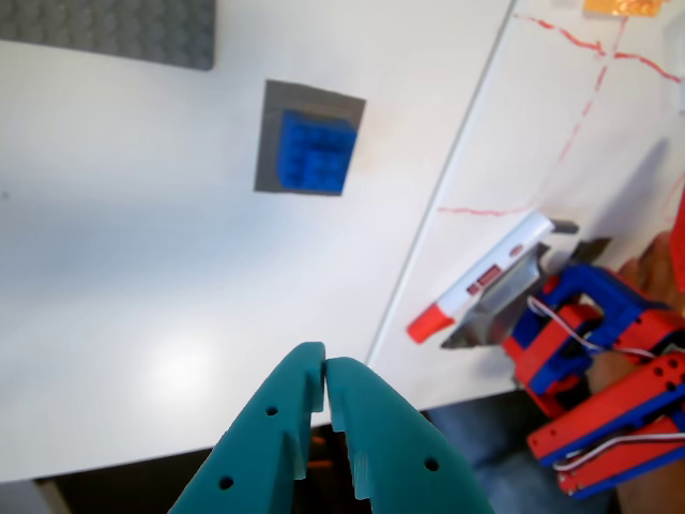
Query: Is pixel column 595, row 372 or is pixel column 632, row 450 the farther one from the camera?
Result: Pixel column 595, row 372.
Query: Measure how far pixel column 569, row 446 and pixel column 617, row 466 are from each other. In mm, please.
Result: 32mm.
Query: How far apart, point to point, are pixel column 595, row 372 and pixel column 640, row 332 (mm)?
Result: 65mm.
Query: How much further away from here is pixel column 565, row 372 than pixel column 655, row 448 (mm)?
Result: 69mm.
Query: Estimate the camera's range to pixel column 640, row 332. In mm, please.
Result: 235mm.
